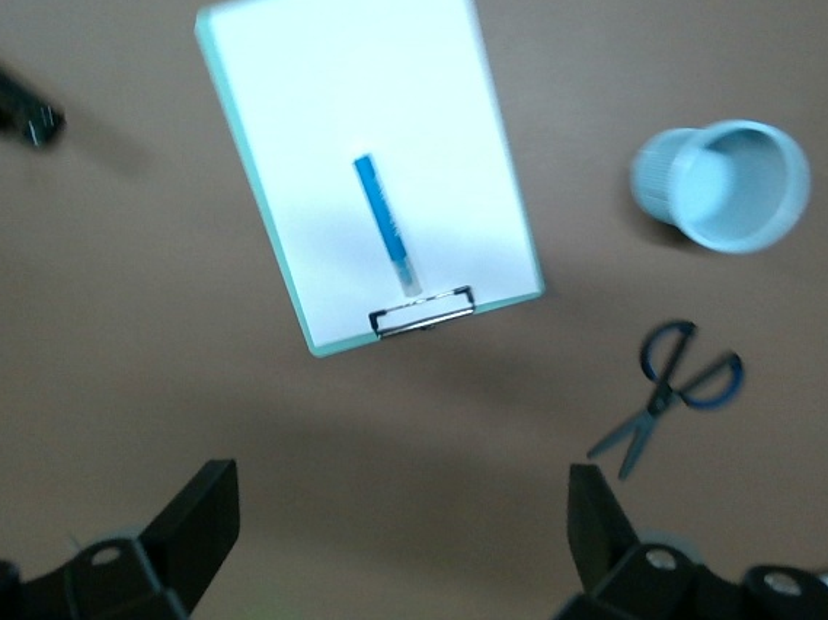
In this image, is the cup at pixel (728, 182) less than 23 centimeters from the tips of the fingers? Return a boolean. false
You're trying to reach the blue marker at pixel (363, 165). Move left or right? left
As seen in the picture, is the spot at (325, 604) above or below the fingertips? below
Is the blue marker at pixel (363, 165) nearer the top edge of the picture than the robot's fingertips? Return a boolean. true
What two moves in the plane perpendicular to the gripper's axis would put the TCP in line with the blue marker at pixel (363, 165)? 5.6 centimeters left, 11.4 centimeters up
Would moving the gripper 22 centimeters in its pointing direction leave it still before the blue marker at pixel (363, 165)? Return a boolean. true
